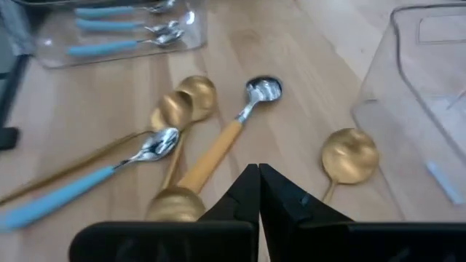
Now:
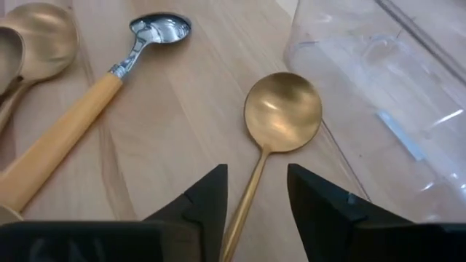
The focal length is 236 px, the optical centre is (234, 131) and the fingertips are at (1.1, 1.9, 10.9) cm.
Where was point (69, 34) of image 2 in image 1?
[213, 95]
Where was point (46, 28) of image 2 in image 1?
[202, 92]
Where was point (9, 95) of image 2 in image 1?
[183, 130]
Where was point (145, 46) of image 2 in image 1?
[255, 103]
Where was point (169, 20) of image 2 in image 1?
[267, 82]
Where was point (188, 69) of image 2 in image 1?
[281, 118]
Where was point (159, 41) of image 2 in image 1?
[264, 99]
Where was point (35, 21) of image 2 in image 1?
[197, 88]
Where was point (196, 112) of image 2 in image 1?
[287, 149]
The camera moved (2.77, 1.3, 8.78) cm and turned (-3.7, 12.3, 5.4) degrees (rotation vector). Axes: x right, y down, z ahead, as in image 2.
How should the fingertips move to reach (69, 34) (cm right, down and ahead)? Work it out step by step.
Same point in image 1: (213, 95)
Lens distortion: small
Without the rotation = (213, 95) rotated by (3.7, -12.3, -5.4) degrees = (155, 82)
Parallax in x = 155 − 69 = 86 px
Pixels from centre = 155 − 234 = -79 px
Depth = (focal length × move right − pixels from centre × move ahead) ÷ parallax = (236 × 2.77 − (-79) × 8.78) ÷ 86 = (653.72 − (-693.62)) ÷ 86 = 1347.34 ÷ 86 = 15.7 cm
Right of the camera = (x − centre x) × depth ÷ focal length = (69 − 234) × 15.7 ÷ 236 = -11.0 cm
Down from the camera = (y − centre y) × depth ÷ focal length = (34 − 131) × 15.7 ÷ 236 = -6.5 cm
From the fingertips = (right, down, depth) − fingertips = (-11.0, -6.5, 15.7) − (1.1, 1.9, 10.9) = (-12.1, -8.4, 4.8) cm
If I closed now, would that point be between the fingertips? no
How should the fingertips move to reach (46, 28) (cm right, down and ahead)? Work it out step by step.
Same point in image 1: (202, 92)
Lens distortion: small
Without the rotation = (202, 92) rotated by (3.7, -12.3, -5.4) degrees = (143, 79)
Parallax in x = 143 − 46 = 97 px
Pixels from centre = 143 − 234 = -91 px
Depth = (focal length × move right − pixels from centre × move ahead) ÷ parallax = (236 × 2.77 − (-91) × 8.78) ÷ 97 = (653.72 − (-798.98)) ÷ 97 = 1452.7 ÷ 97 = 15.0 cm
Right of the camera ≈ -12.2 cm
Down from the camera ≈ -6.6 cm
From the fingertips = (right, down, depth) − fingertips = (-12.2, -6.6, 15.0) − (1.1, 1.9, 10.9) = (-13.3, -8.5, 4.1) cm
If I closed now, would that point be between the fingertips? no
